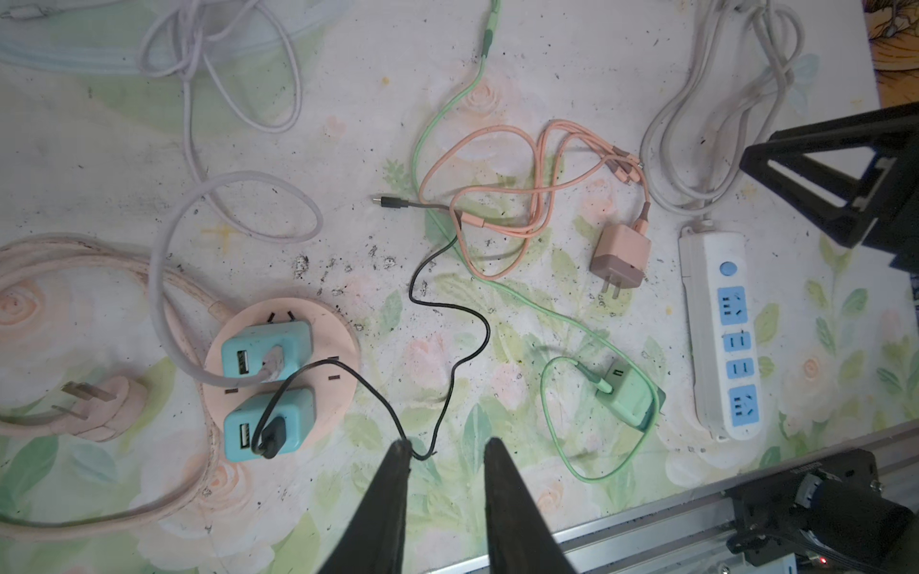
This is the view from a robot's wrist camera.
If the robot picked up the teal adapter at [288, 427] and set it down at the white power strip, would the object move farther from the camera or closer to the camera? farther
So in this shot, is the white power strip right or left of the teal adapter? right
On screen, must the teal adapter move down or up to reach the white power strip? up
